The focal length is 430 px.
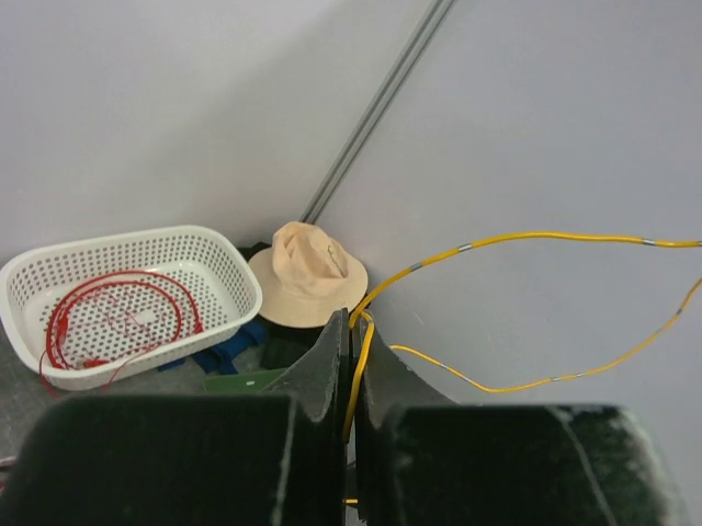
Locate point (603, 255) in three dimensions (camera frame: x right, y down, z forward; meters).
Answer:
(0.399, -0.014, 0.691)

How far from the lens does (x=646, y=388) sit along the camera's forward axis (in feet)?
2.216

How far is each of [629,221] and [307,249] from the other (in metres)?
0.576

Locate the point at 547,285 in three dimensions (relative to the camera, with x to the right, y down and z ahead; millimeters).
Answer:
(334, 36, 751)

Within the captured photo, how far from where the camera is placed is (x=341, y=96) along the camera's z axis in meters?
0.833

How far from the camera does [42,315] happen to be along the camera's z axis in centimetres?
65.7

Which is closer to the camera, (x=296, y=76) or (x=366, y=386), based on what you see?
(x=366, y=386)

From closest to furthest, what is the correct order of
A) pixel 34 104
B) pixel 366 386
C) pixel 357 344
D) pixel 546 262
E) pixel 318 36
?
pixel 366 386 → pixel 357 344 → pixel 34 104 → pixel 318 36 → pixel 546 262

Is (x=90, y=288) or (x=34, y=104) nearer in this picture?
(x=34, y=104)

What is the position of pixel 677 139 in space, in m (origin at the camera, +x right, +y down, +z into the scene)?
(0.458, -0.179, 0.608)

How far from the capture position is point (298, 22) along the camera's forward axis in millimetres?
651

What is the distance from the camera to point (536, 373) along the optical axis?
0.784 meters

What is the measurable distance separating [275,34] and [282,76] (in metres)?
0.074

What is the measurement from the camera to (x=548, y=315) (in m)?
0.757

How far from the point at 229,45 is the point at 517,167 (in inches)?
19.92

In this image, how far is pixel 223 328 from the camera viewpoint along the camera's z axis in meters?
0.678

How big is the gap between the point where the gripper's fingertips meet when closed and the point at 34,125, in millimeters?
575

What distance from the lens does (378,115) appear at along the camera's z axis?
0.905 metres

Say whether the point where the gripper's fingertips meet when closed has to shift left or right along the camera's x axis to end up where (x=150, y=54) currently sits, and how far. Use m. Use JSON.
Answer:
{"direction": "left", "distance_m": 0.264}

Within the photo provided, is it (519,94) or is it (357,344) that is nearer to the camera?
(357,344)

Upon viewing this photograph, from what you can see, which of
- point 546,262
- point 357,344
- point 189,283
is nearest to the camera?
point 357,344

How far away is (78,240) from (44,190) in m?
0.119

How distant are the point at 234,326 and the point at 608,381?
624 millimetres

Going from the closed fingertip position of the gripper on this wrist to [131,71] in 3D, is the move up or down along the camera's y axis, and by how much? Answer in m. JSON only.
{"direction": "up", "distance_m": 0.268}

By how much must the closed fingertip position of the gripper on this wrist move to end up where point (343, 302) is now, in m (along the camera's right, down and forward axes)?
(-0.026, 0.060, 0.735)

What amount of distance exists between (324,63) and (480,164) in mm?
335

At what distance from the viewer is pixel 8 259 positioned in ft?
2.081
